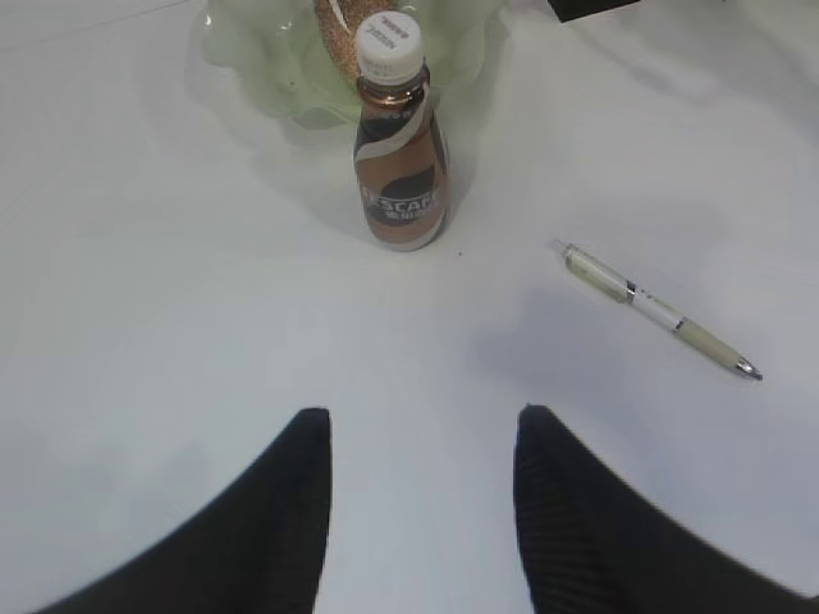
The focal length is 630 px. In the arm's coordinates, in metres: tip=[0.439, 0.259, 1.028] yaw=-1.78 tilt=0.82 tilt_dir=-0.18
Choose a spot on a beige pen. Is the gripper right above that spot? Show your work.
Beige pen: pixel (584, 265)
Spot straight below the gripper: (431, 543)
Gap right in the image ≈ 0.100 m
Gap up in the image ≈ 0.166 m
Image right, in the arm's axes = (cos(yaw), sin(yaw)) = (cos(-1.78), sin(-1.78)) = (-0.208, -0.978)
Image up, in the arm's axes = (-sin(yaw), cos(yaw)) = (0.978, -0.208)
Move = gap right × image right + gap up × image up = 0.100 × (-0.208, -0.978) + 0.166 × (0.978, -0.208) = (0.142, -0.132) m
Target = tip + move = (0.439, 0.259) + (0.142, -0.132) = (0.581, 0.127) m
Distance to move = √(0.142² + (-0.132)²) = 0.194 m
Lined up (within 0.02 m)? 0.194 ≥ 0.02, so no
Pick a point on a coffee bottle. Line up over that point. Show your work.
Coffee bottle: pixel (402, 165)
Spot straight below the gripper: (431, 543)
Gap right in the image ≈ -0.015 m
Gap up in the image ≈ 0.185 m
Image right, in the arm's axes = (cos(yaw), sin(yaw)) = (cos(-1.78), sin(-1.78)) = (-0.208, -0.978)
Image up, in the arm's axes = (-sin(yaw), cos(yaw)) = (0.978, -0.208)
Move = gap right × image right + gap up × image up = -0.015 × (-0.208, -0.978) + 0.185 × (0.978, -0.208) = (0.184, -0.024) m
Target = tip + move = (0.439, 0.259) + (0.184, -0.024) = (0.623, 0.235) m
Distance to move = √(0.184² + (-0.024)²) = 0.186 m
Already lined up (within 0.02 m)? 0.186 ≥ 0.02, so no
